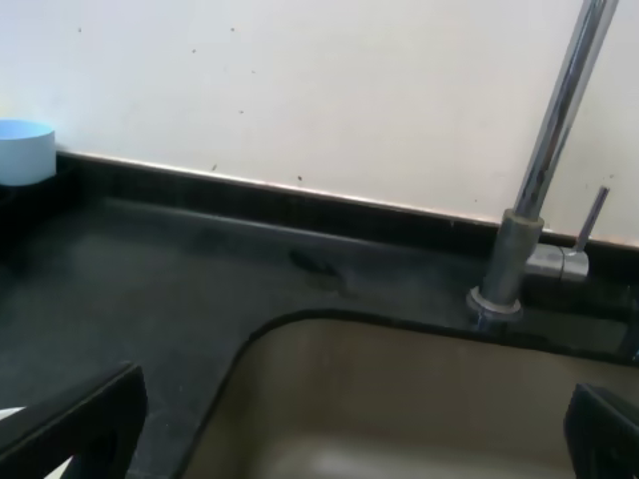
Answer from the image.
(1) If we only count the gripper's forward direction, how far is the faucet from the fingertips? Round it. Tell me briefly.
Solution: About 0.27 m along the axis.
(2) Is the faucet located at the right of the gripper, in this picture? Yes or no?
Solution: Yes
